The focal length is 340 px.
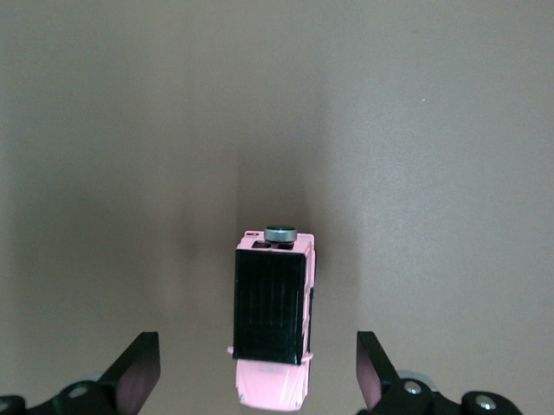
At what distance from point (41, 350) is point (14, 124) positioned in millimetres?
194

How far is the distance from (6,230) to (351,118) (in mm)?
300

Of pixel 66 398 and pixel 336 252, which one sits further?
pixel 336 252

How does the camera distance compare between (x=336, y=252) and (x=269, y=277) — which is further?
(x=336, y=252)

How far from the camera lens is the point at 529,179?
8.92 inches

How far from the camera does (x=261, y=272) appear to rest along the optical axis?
198 mm

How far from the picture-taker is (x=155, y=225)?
10.47 inches

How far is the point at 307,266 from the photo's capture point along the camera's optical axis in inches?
7.95

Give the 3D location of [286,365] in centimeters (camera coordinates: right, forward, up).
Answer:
(0.4, 20.4, -9.4)

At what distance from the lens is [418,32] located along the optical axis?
0.23m

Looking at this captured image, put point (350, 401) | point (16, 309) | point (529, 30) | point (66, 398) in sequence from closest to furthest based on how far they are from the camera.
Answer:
1. point (66, 398)
2. point (529, 30)
3. point (350, 401)
4. point (16, 309)

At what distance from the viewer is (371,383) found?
0.12 meters

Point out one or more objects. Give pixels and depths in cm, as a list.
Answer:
- jeep [272, 318]: 20.0 cm

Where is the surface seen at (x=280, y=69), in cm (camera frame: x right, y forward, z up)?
(0.0, 24.3, 10.3)

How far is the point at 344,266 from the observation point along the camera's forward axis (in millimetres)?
248

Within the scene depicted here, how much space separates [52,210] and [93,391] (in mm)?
225

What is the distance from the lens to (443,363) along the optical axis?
0.801 ft

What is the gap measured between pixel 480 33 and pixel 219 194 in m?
0.21
